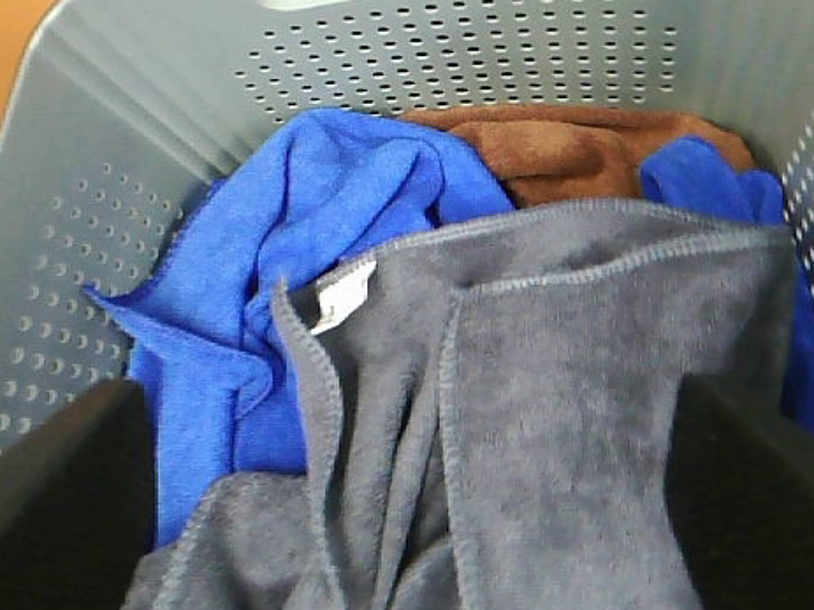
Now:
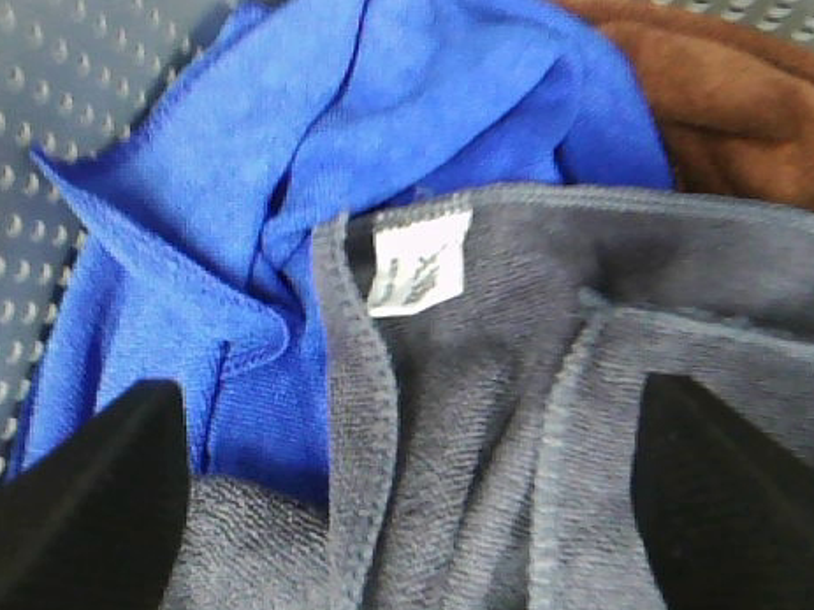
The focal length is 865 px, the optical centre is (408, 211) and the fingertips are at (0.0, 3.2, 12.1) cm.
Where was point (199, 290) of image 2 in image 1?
[205, 354]
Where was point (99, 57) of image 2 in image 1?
[120, 227]
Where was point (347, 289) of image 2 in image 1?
[293, 319]
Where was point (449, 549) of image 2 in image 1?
[388, 466]
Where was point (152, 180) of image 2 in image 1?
[168, 299]
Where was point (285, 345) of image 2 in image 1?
[271, 382]
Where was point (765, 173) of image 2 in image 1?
[587, 193]
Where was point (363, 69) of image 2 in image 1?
[293, 194]
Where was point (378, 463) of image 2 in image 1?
[332, 423]
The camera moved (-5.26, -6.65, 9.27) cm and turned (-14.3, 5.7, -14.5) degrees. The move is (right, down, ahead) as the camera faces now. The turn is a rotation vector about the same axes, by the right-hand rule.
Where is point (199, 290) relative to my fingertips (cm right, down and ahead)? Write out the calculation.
Same point in image 1: (205, 354)
Lens distortion: small
With the camera's turn undone = (205, 354) rotated by (14.3, -5.7, 14.5) degrees = (110, 72)
Shift in y = 72 - 290 = -218 px
Pixels from centre = 72 - 211 = -139 px
Depth = (focal length × move down - pixels from centre × move ahead) / shift = (865 × (-6.65) - (-139) × 9.27) / (-218) = (-5752.25 - (-1288.53)) / (-218) = -4463.72 / (-218) = 20.5 cm
Right of the camera = (x - centre x) × depth / focal length = (199 - 408) × 20.5 / 865 = -5.0 cm
Down from the camera = (y - centre y) × depth / focal length = (290 - 211) × 20.5 / 865 = 1.9 cm
From the fingertips = (right, down, depth) - fingertips = (-5.0, 1.9, 20.5) - (0.0, 3.2, 12.1) = (-5.0, -1.3, 8.4) cm
Between the fingers? no
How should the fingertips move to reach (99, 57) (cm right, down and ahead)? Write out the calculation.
Same point in image 1: (120, 227)
Lens distortion: small
With the camera's turn undone = (120, 227) rotated by (14.3, -5.7, 14.5) degrees = (42, -85)
Shift in y = -85 - 57 = -142 px
Pixels from centre = -85 - 211 = -296 px
Depth = (focal length × move down - pixels from centre × move ahead) / shift = (865 × (-6.65) - (-296) × 9.27) / (-142) = (-5752.25 - (-2743.92)) / (-142) = -3008.33 / (-142) = 21.2 cm
Right of the camera = (x - centre x) × depth / focal length = (99 - 408) × 21.2 / 865 = -7.6 cm
Down from the camera = (y - centre y) × depth / focal length = (57 - 211) × 21.2 / 865 = -3.8 cm
From the fingertips = (right, down, depth) - fingertips = (-7.6, -3.8, 21.2) - (0.0, 3.2, 12.1) = (-7.6, -7.0, 9.1) cm
Between the fingers? no
